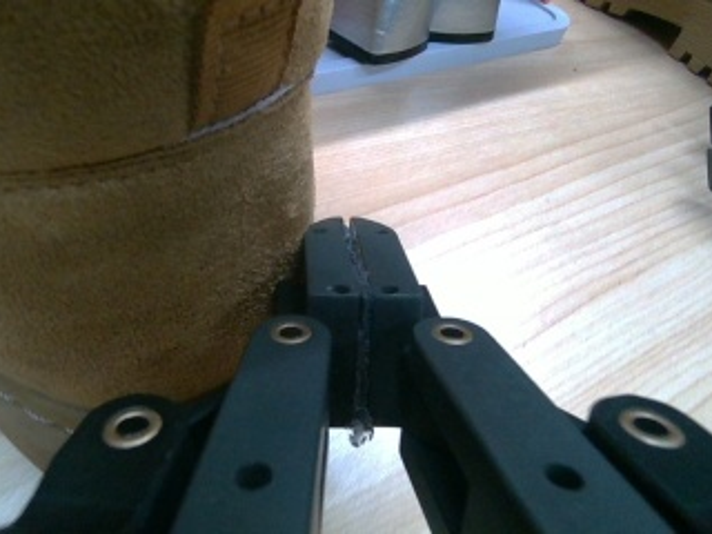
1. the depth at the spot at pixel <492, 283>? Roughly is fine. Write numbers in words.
eight inches
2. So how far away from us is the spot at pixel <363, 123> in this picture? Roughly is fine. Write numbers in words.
nine inches
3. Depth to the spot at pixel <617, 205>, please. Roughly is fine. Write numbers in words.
ten inches
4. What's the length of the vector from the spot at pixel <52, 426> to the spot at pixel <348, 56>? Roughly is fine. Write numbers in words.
nine inches
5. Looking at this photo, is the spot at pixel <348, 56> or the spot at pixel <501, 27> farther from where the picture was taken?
the spot at pixel <501, 27>
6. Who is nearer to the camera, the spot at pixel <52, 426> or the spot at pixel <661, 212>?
the spot at pixel <52, 426>
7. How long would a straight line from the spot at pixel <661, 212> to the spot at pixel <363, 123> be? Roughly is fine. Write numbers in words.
six inches
